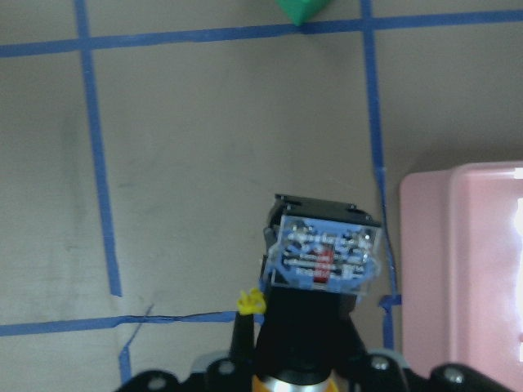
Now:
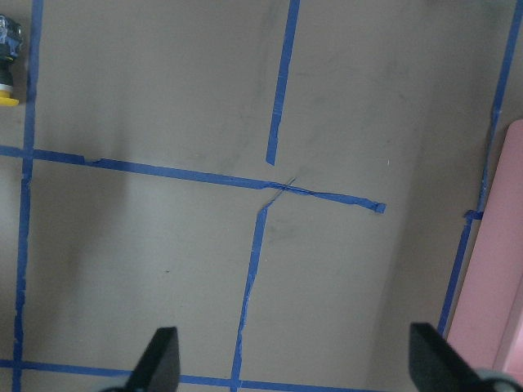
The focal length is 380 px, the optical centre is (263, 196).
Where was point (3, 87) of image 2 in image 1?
out of view
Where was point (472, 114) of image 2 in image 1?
[350, 179]
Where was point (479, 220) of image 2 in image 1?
[399, 306]
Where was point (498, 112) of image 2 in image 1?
[382, 169]
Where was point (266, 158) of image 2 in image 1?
[110, 289]
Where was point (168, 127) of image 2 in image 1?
out of view
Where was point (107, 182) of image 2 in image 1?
out of view
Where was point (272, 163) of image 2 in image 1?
[119, 294]
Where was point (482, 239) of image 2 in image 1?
[406, 331]
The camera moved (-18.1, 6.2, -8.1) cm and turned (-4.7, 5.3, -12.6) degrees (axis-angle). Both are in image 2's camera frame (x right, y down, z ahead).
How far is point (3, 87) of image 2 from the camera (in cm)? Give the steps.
Match in image 1: out of view, so can't triangulate
Depth ≈ 34.6 cm
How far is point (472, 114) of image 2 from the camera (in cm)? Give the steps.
Match in image 1: (350, 179)
Lens distortion: small
Corrected for the turn = (350, 179) rotated by (4.7, -5.3, 12.6) degrees = (319, 164)
Disparity in x = 319 - 472 = -153 px
Pixels from centre = 319 - 263 = 56 px
Depth = (focal length · move right - pixels from centre · move ahead) / disparity = (380 · (-18.1) - 56 · (-8.1)) / (-153) = (-6878 - (-453.6)) / (-153) = -6424.4 / (-153) = 42.0 cm
